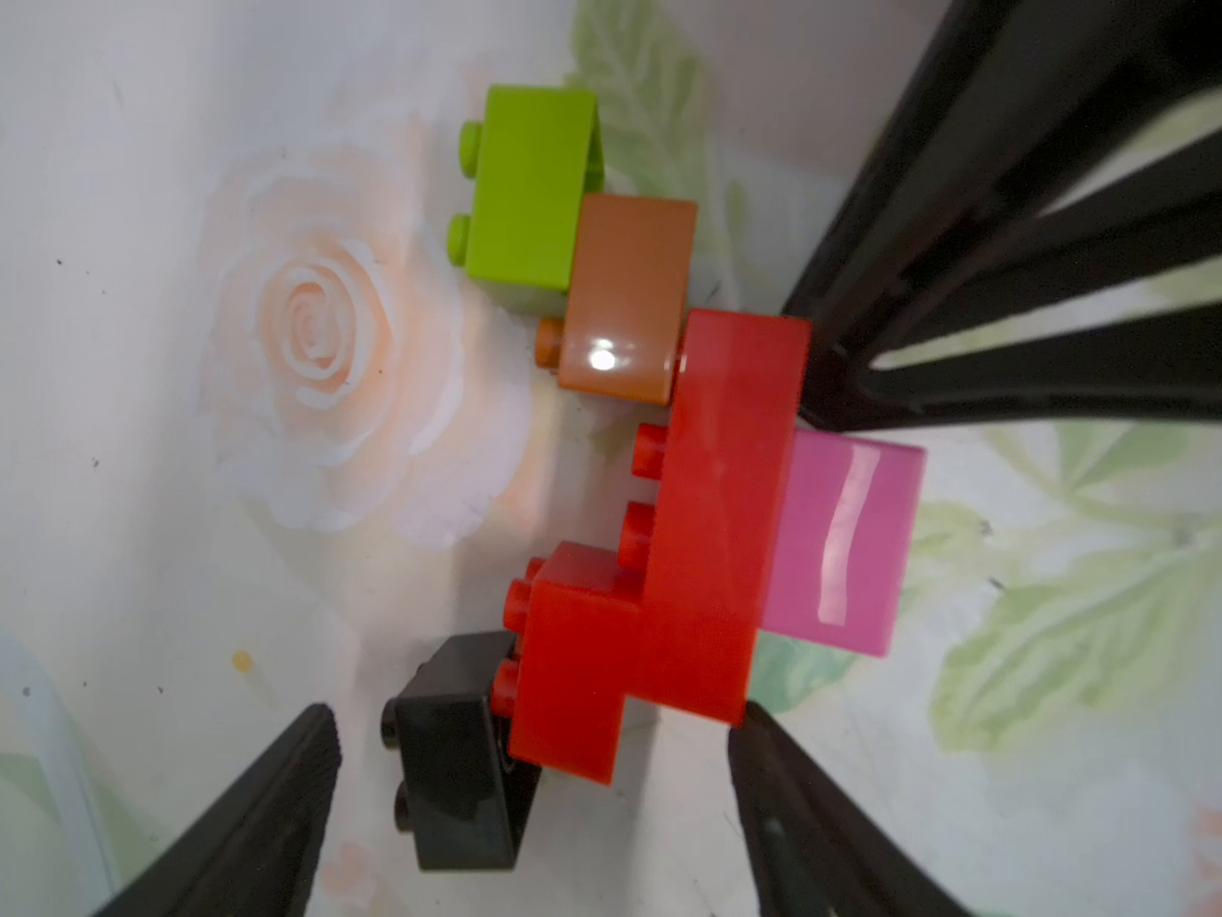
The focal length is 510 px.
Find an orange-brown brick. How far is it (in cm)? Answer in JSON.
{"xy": [621, 302], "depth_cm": 9.1}
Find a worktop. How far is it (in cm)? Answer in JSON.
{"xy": [98, 398], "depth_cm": 15.2}
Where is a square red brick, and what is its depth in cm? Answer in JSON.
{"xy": [575, 675], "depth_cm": 9.6}
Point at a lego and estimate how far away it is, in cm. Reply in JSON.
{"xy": [716, 516], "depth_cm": 8.9}
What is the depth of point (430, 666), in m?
0.117
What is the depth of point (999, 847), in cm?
11.1
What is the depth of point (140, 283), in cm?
14.7
